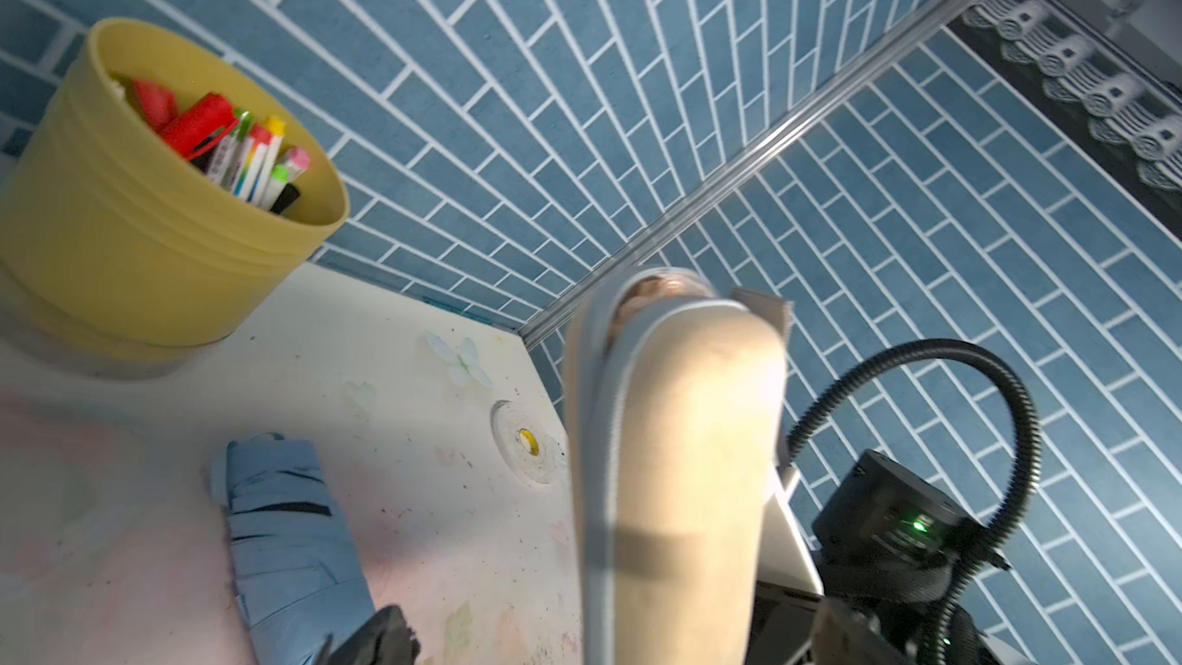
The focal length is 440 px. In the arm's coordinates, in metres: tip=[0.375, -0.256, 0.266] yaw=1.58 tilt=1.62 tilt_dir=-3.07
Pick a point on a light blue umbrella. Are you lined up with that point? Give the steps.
Light blue umbrella: pixel (291, 549)
Spot straight below the gripper: below the picture
Error right in the picture ≈ -0.024 m
Error up in the picture ≈ 0.132 m
Picture right, in the arm's axes = (cos(yaw), sin(yaw)) = (cos(1.58), sin(1.58)) = (-0.009, 1.000)
Picture up, in the arm's axes = (-sin(yaw), cos(yaw)) = (-1.000, -0.009)
Move = error right · picture right + error up · picture up = -0.024 · (-0.009, 1.000) + 0.132 · (-1.000, -0.009) = (-0.132, -0.025) m
Goal = tip + move = (0.375, -0.256) + (-0.132, -0.025) = (0.243, -0.281) m
Distance to move = √((-0.132)² + (-0.025)²) = 0.134 m
Lined up (within 0.02 m)? 0.134 ≥ 0.02, so no
